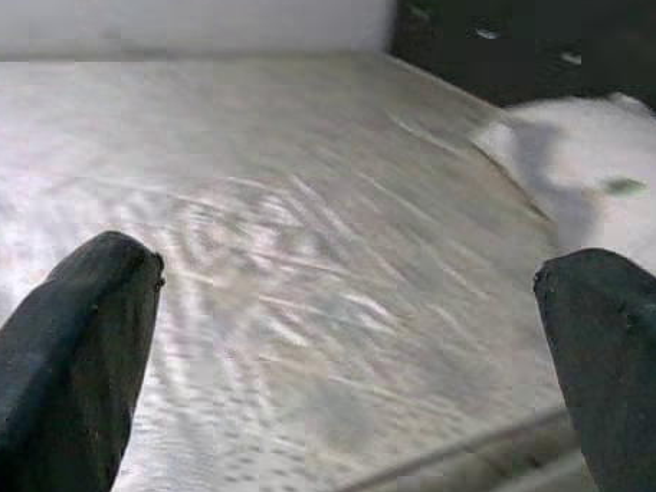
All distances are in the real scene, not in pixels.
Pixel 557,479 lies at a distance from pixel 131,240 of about 638 mm.
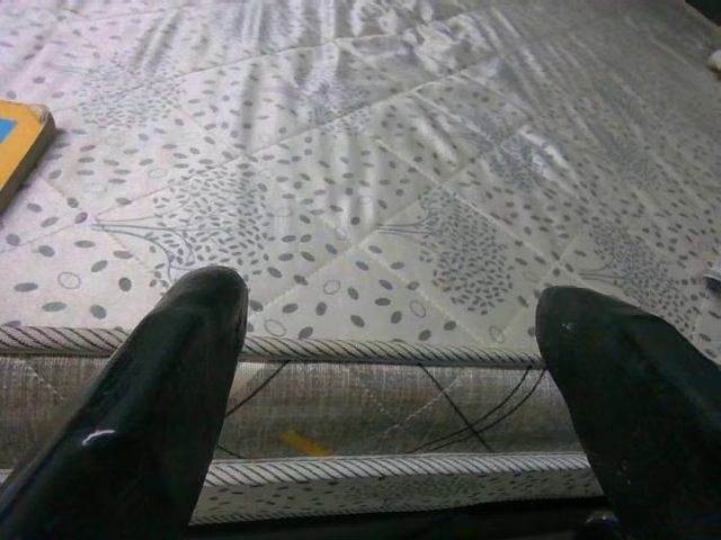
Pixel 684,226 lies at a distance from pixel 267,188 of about 359 mm.
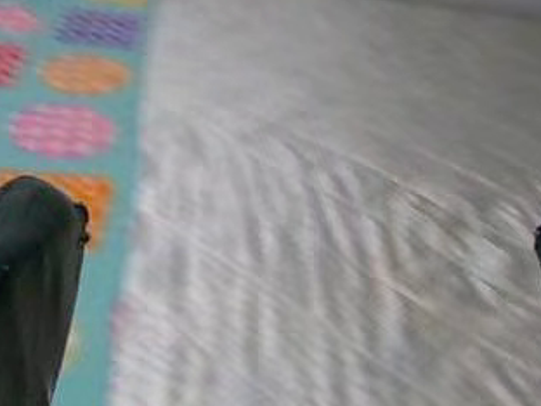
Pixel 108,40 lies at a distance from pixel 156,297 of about 574 mm.
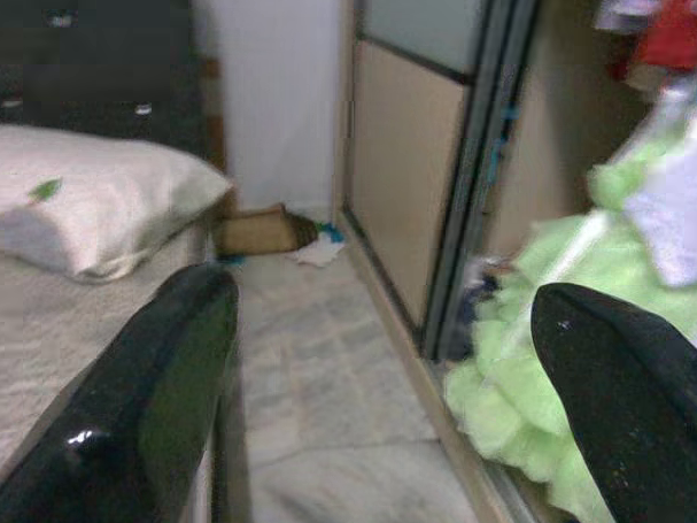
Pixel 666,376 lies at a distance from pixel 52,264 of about 876 mm.
